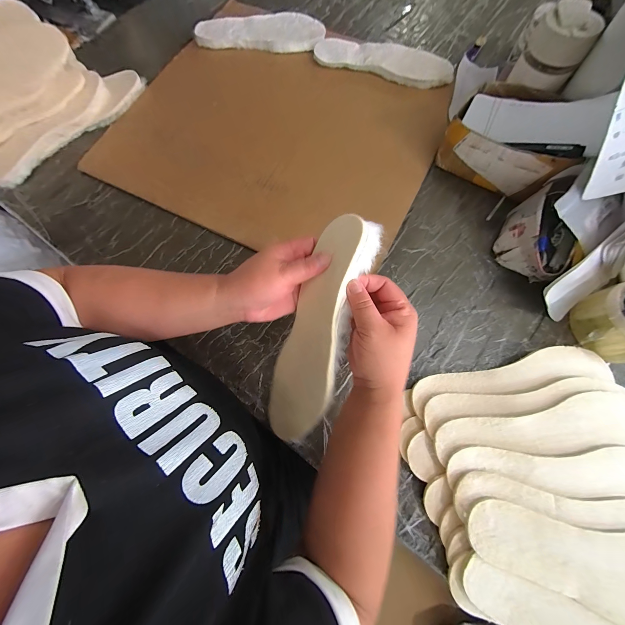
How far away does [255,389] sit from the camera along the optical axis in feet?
1.290

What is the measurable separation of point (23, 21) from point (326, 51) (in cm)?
54.4

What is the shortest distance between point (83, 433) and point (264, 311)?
6.88 inches

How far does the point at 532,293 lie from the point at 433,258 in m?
0.158

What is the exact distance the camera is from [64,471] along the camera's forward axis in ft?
0.568

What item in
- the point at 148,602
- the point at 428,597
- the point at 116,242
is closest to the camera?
the point at 148,602

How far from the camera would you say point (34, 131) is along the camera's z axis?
0.510 meters

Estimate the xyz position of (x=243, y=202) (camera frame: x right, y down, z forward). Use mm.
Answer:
(-124, -198, 490)

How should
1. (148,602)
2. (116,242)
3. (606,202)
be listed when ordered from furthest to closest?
(116,242) → (606,202) → (148,602)

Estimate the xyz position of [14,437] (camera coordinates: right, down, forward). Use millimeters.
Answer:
(-182, 76, 165)

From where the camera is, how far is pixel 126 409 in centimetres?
22.2

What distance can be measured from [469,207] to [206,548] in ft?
1.881

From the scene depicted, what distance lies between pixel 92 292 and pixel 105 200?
31.2cm

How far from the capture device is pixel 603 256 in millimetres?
359

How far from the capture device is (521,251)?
1.315ft

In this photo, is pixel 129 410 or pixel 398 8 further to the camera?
pixel 398 8

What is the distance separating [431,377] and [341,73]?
61.8 centimetres

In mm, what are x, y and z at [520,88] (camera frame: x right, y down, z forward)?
(333, -360, 435)

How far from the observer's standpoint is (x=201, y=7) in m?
0.640

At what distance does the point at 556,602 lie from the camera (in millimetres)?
291

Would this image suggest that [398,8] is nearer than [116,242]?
No

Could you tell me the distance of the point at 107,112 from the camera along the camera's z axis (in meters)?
0.540
